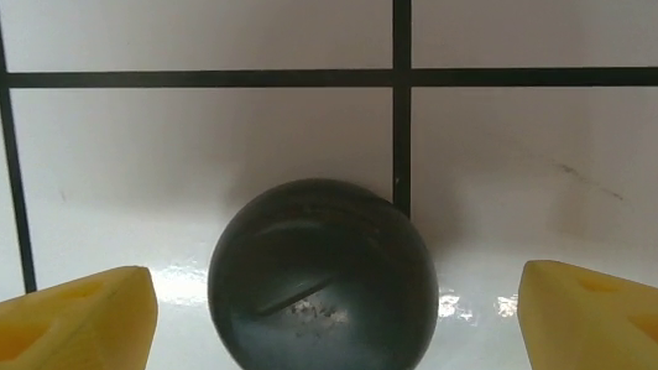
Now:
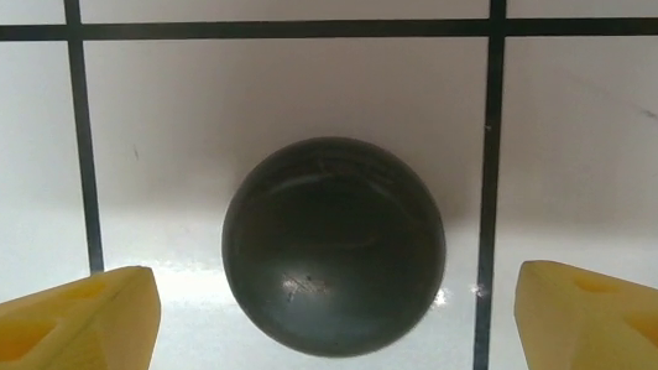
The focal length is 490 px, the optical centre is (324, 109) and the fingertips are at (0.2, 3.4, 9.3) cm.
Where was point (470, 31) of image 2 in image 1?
[376, 81]
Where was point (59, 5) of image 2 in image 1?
out of view
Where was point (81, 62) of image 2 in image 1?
[8, 109]
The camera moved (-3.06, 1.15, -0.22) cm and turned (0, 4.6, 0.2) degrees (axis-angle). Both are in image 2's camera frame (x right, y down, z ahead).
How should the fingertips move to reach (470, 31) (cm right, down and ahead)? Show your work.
Match in image 1: (376, 81)
Lens distortion: small
Corrected for the turn = (376, 81) rotated by (0, -4.6, -0.2) degrees = (336, 81)
Parallax in x = 336 - 470 = -134 px
Pixels from centre = 336 - 324 = 12 px
Depth = (focal length * move right - pixels from centre * move ahead) / parallax = (490 * (-3.06) - 12 * (-0.22)) / (-134) = (-1499.4 - (-2.64)) / (-134) = -1496.76 / (-134) = 11.2 cm
Right of the camera = (x - centre x) * depth / focal length = (470 - 324) * 11.2 / 490 = 3.3 cm
Down from the camera = (y - centre y) * depth / focal length = (31 - 109) * 11.2 / 490 = -1.8 cm
Offset = (right, down, depth) - fingertips = (3.3, -1.8, 11.2) - (0.2, 3.4, 9.3) = (3.1, -5.2, 1.9) cm
Is that point where the fingertips would close? no
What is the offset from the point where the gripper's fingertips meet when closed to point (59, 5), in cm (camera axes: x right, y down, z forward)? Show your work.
Match in image 1: out of view, so can't triangulate
Estimated depth ≈ 11.6 cm
Right of the camera = (x - centre x) * depth / focal length = (59 - 324) * 11.6 / 490 = -6.3 cm
Down from the camera = (y - centre y) * depth / focal length = (5 - 109) * 11.6 / 490 = -2.5 cm
Offset = (right, down, depth) - fingertips = (-6.3, -2.5, 11.6) - (0.2, 3.4, 9.3) = (-6.5, -5.9, 2.3) cm
Is that point where the fingertips would close? no
